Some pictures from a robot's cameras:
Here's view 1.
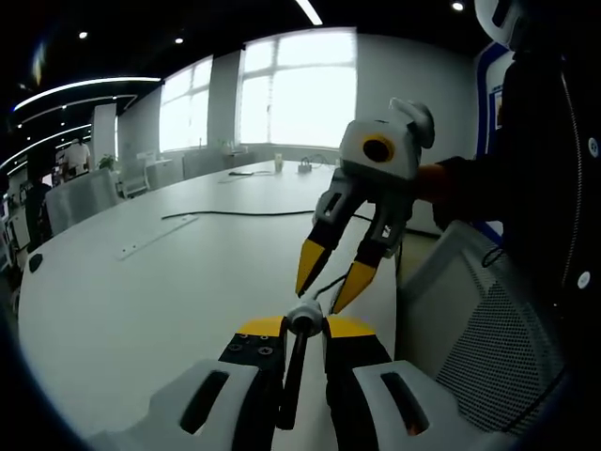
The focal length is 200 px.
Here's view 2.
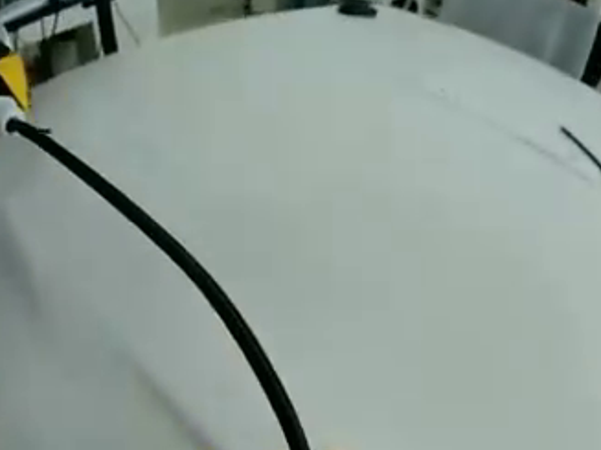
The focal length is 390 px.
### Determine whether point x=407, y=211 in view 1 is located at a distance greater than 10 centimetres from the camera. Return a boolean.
true

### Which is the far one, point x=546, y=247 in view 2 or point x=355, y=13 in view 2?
point x=355, y=13 in view 2

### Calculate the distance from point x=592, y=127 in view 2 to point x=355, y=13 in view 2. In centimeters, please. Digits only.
63

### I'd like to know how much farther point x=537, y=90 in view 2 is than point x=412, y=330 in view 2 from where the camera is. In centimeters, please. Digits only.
40

